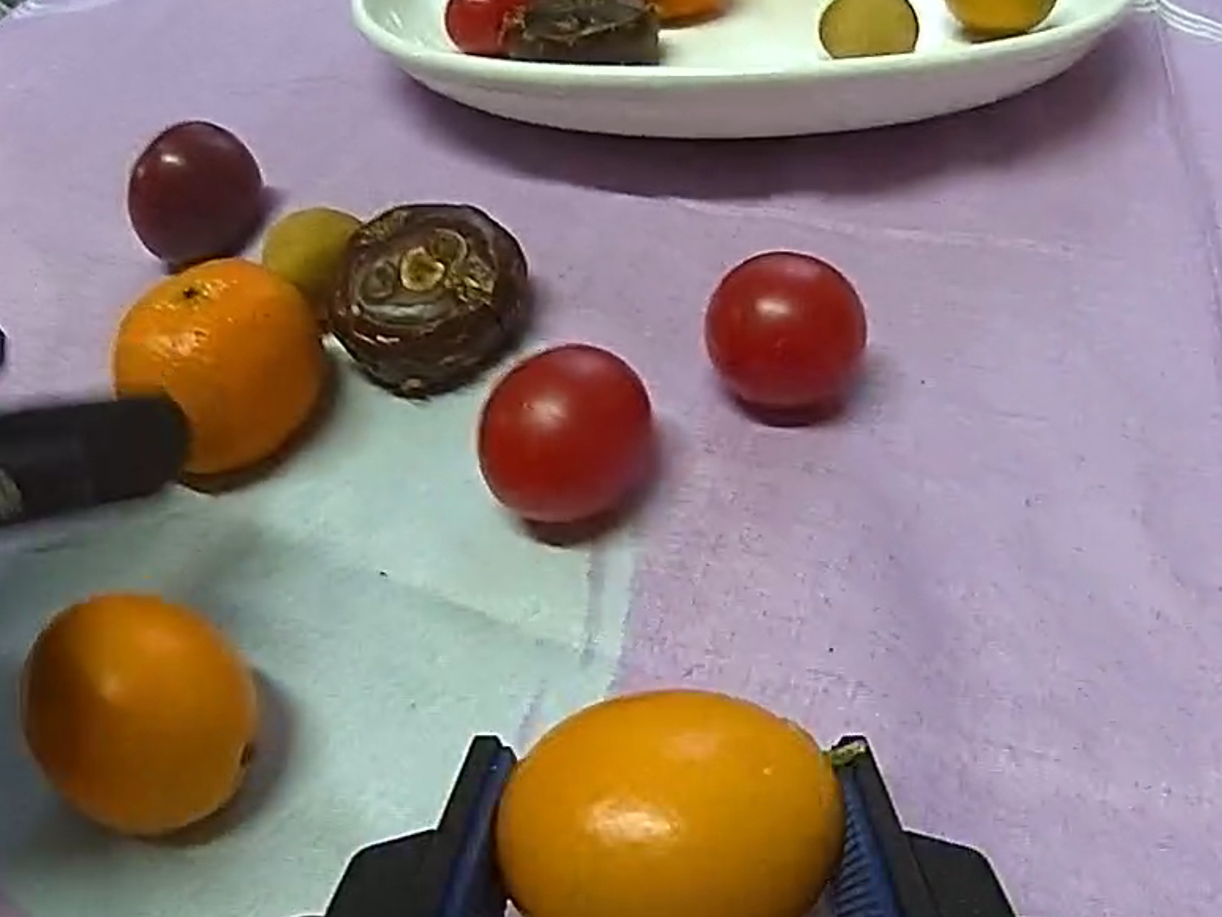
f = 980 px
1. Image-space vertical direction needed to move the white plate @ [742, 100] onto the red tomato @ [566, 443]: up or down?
Down.
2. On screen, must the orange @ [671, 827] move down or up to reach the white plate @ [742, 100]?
Up.
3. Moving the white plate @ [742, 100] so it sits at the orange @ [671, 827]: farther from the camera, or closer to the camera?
Closer.
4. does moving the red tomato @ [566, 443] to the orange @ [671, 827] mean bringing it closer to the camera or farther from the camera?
Closer.
